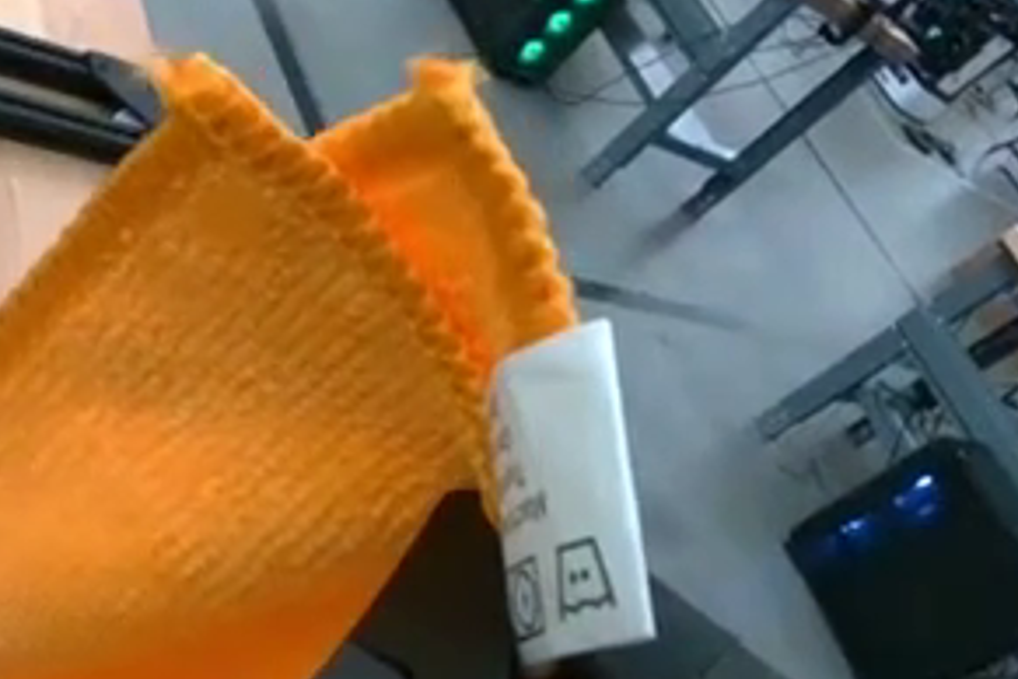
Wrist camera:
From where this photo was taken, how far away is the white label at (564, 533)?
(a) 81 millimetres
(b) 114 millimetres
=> (a)
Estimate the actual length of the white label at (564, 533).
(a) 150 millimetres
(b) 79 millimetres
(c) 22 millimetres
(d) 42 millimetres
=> (c)
